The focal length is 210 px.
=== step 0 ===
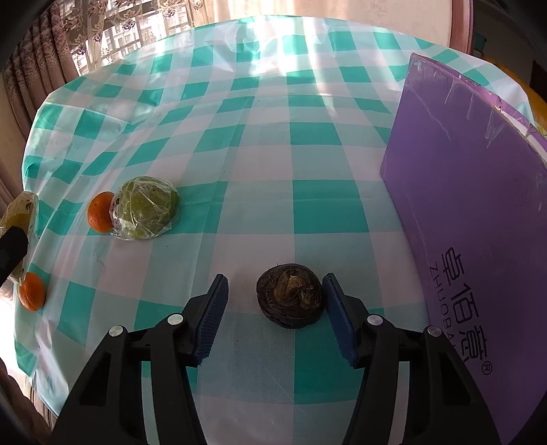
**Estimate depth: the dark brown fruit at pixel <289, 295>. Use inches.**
approx. 4.0in

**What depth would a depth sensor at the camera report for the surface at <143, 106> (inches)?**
approx. 13.5in

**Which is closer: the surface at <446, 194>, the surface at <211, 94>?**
the surface at <446, 194>

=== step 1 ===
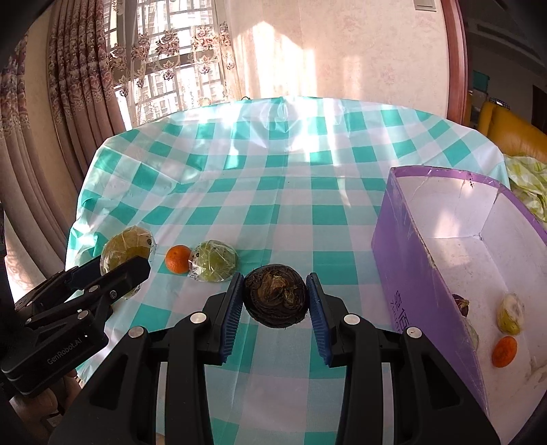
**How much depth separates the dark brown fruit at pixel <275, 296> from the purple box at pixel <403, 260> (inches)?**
approx. 2.3in

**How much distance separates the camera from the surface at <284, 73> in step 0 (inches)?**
approx. 14.3in

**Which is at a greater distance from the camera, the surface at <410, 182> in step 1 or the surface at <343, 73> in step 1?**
the surface at <343, 73> in step 1

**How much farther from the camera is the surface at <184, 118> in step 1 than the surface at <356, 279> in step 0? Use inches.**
17.7in

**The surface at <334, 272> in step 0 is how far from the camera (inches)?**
approx. 5.2in

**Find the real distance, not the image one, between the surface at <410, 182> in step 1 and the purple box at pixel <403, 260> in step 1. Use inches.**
approx. 4.9in

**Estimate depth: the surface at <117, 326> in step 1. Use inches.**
approx. 8.1in

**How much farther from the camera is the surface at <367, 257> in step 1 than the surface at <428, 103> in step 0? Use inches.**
7.2in

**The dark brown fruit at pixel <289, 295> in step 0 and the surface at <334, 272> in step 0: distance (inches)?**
approx. 1.7in

